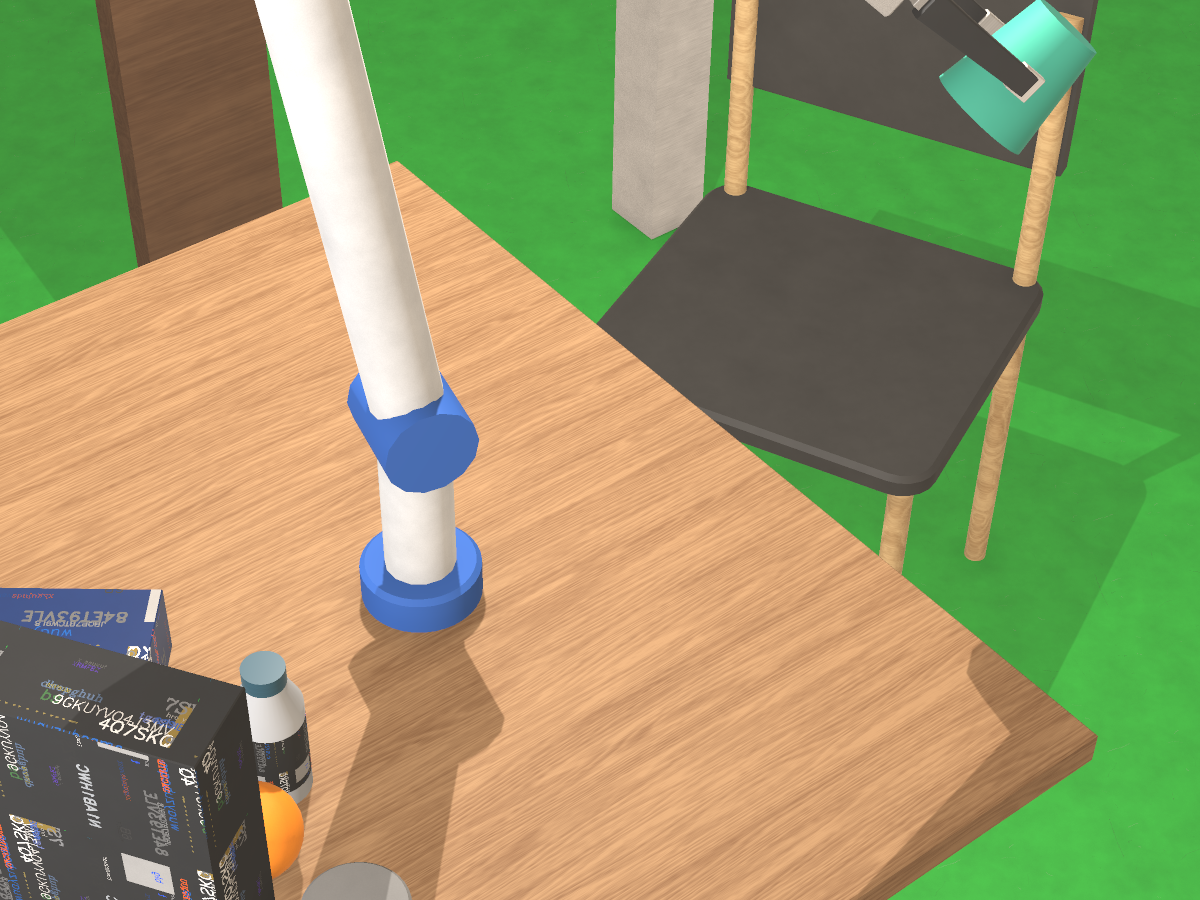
**Question:** Measure the bottle at (277, 724) to the point at (381, 872), straight line. Use a full sentence.
**Answer:** The segment joining the bottle at (277, 724) and the point at (381, 872) has a length of 0.16 meters.

**Question:** Along the viewing direction, how far away is the cup at (1040, 51)? Tell me briefly.
**Answer:** The cup at (1040, 51) sits 1.54 meters from the camera.

**Question:** what is distance of the bottle at (277, 724) to the camera
Use a full sentence.
**Answer:** The camera is separated from the bottle at (277, 724) by 1.44 meters.

**Question:** Guess how far the point at (1045, 20) is from the lens. Answer in a sentence.
**Answer:** The distance from the camera to the point at (1045, 20) comes out to 1.54 meters.

